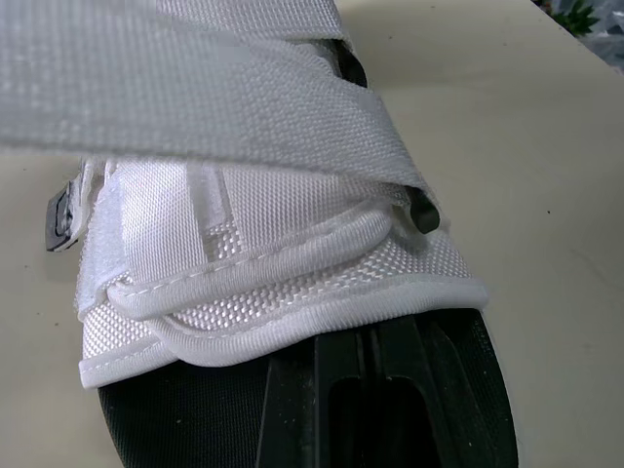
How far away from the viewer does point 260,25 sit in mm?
85

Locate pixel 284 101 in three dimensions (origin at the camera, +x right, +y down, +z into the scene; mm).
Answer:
(-5, -21, 63)

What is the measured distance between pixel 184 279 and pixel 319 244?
27 mm

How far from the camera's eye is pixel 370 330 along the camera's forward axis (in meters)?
0.066

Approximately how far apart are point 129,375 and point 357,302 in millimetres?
57

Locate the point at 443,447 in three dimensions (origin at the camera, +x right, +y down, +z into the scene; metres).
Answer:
(0.020, 0.033, 0.057)

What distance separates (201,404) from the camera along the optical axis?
0.086 meters

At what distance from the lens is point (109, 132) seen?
0.198 ft

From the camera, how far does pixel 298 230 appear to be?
7.0 cm

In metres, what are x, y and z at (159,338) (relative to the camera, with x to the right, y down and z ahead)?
(-0.032, 0.022, 0.080)

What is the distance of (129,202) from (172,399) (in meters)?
0.047

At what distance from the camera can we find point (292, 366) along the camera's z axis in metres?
0.063

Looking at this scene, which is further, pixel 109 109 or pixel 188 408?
pixel 188 408

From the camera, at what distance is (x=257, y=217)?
0.072m

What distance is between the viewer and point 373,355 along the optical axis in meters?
0.063

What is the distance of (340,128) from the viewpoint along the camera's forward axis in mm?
68

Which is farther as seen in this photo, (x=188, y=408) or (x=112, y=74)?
(x=188, y=408)

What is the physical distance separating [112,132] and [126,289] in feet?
0.111

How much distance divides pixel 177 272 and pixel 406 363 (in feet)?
0.147
